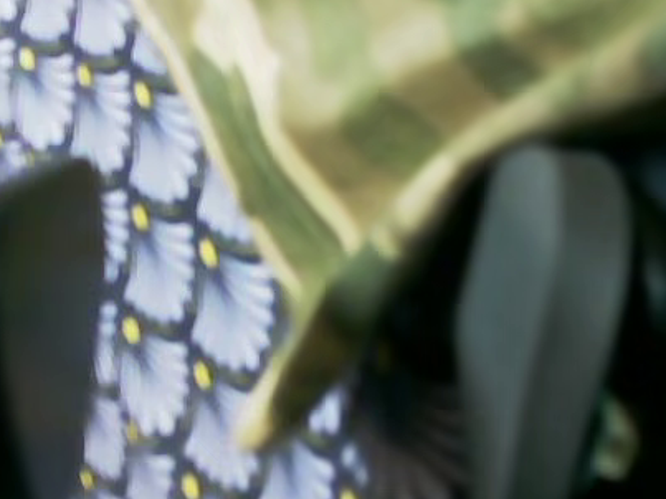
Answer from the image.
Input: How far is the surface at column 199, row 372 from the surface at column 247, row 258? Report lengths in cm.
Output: 3.2 centimetres
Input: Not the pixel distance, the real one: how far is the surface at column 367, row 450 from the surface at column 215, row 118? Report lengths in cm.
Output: 6.4 centimetres
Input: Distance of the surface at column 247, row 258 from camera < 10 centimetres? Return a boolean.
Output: false
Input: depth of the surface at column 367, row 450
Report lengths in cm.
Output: 14.9 centimetres
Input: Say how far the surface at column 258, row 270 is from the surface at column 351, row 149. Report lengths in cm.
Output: 4.1 centimetres
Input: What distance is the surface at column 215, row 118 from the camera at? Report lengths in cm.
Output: 16.2 centimetres
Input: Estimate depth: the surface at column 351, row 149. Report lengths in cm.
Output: 13.6 centimetres
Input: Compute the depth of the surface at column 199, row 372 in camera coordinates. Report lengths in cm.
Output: 18.7 centimetres
